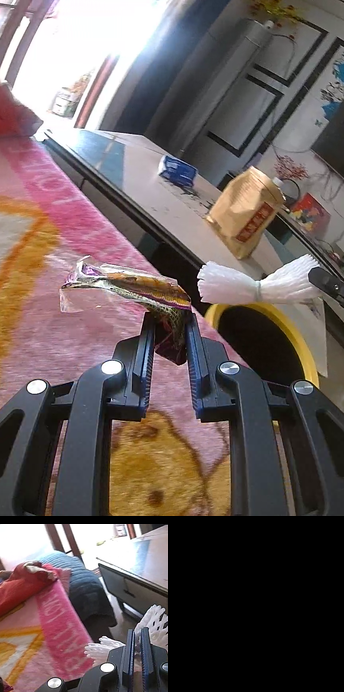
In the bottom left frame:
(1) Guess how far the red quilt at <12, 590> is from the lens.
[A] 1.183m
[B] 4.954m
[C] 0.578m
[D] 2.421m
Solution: C
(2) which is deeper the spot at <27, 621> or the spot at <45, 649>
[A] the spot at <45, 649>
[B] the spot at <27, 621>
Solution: B
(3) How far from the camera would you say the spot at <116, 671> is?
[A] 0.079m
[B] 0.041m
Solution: A
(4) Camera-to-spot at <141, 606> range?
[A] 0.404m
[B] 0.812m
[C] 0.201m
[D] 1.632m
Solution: B
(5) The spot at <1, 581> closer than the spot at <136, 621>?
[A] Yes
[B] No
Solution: B
